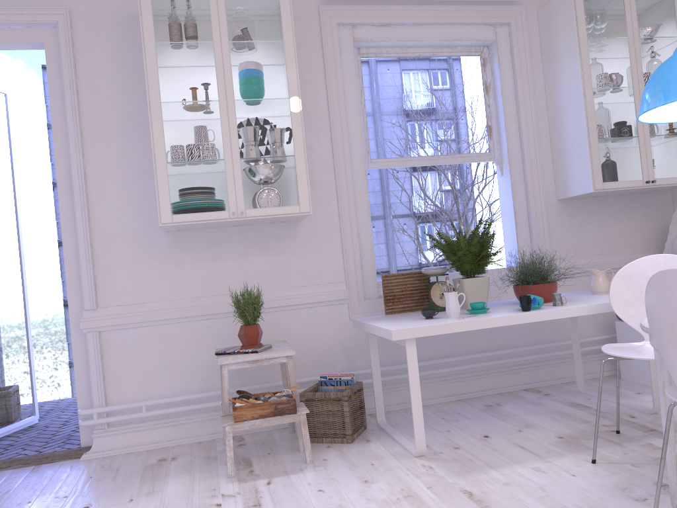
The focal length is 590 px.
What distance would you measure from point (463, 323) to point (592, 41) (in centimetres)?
217

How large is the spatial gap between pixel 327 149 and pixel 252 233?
0.71 m

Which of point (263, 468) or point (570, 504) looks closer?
point (570, 504)

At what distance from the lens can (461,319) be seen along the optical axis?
2855 mm

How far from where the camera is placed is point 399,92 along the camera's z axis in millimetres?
3980

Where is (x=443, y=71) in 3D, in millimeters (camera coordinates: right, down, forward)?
(731, -1262, 4062)

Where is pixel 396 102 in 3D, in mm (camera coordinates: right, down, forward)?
(392, -1024, 3973)

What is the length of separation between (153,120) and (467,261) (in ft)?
6.06

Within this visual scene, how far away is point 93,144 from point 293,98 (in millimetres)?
1199

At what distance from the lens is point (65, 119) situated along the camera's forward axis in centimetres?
341

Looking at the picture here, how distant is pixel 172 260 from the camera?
11.4ft

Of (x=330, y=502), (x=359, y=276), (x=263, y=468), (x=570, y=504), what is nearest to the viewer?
(x=570, y=504)

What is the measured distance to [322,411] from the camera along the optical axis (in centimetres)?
314

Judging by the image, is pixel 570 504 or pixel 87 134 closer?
pixel 570 504

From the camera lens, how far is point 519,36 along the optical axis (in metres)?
4.03

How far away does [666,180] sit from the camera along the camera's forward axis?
149 inches

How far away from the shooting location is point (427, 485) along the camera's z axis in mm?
2417

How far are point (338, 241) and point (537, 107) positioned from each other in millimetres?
1703

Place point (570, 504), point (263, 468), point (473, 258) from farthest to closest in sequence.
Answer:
point (473, 258) > point (263, 468) > point (570, 504)

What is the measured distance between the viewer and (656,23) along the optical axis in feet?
12.5

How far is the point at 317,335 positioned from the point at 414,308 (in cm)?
64

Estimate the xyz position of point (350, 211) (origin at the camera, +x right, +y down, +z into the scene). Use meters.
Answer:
(0.07, -0.27, 3.72)

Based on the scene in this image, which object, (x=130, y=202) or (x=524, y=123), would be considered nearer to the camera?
(x=130, y=202)
